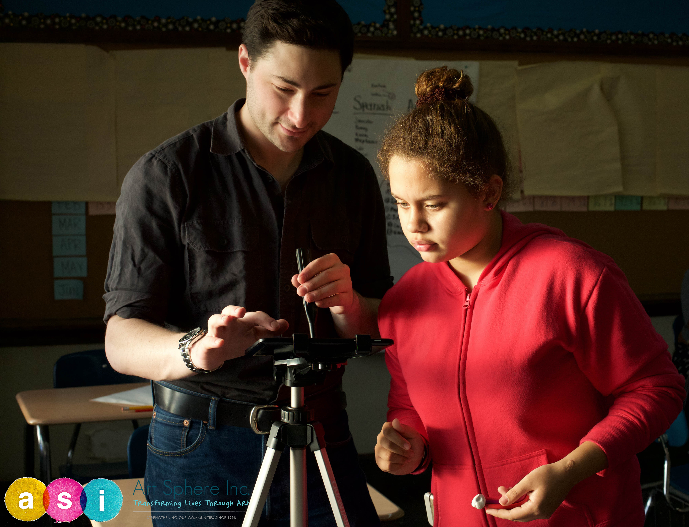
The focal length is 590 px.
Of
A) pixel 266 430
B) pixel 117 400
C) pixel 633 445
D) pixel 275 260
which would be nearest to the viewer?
pixel 633 445

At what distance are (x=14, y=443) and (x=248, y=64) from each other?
2581 millimetres

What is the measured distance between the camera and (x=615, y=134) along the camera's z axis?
10.8ft

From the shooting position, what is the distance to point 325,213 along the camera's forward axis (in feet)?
4.16

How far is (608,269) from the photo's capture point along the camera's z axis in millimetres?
903

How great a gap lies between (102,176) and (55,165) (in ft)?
0.70

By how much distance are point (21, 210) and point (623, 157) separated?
3155 mm

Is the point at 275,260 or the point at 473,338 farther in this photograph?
the point at 275,260

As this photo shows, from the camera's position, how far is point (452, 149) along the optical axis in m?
0.96

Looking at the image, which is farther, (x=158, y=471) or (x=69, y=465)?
(x=69, y=465)

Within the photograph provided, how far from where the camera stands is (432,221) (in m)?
0.95

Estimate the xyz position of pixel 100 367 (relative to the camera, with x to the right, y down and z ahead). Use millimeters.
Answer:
(-1131, 480, 2752)

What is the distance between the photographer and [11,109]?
2744 mm

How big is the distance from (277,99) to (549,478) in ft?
2.58

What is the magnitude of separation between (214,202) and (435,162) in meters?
0.47

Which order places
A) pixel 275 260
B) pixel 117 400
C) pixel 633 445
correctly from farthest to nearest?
pixel 117 400 → pixel 275 260 → pixel 633 445

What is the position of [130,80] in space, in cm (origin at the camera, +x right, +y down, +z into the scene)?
(-102, -87, 283)

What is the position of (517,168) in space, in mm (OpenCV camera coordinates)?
(857, -472, 2947)

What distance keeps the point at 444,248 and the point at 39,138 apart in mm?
2480

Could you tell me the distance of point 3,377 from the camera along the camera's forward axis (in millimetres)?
2857

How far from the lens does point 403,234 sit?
10.0 feet

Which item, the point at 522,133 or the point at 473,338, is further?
the point at 522,133

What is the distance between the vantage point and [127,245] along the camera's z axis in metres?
1.13
